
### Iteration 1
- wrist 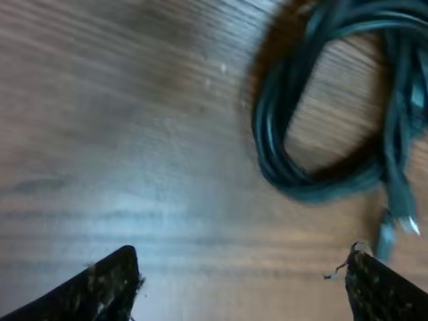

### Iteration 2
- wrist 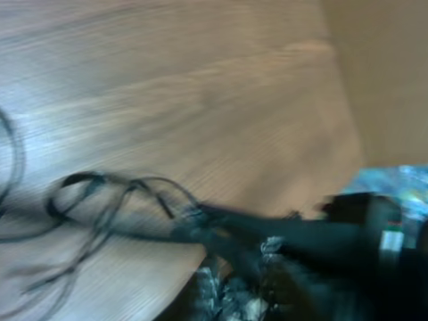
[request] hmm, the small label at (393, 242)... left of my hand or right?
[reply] Right

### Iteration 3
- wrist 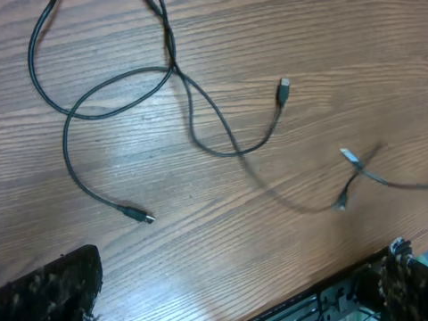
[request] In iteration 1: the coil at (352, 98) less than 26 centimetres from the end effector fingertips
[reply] Yep

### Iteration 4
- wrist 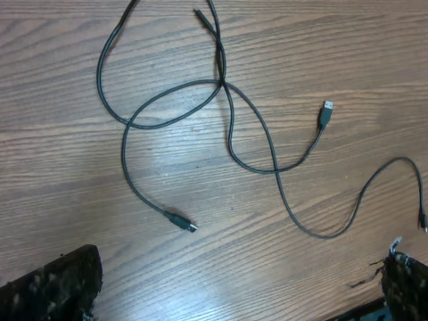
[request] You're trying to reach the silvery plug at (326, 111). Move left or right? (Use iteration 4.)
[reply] Right
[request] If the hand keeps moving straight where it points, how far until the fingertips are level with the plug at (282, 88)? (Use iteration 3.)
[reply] 39.8 centimetres
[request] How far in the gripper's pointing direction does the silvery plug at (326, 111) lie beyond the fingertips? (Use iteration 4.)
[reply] 37.3 centimetres
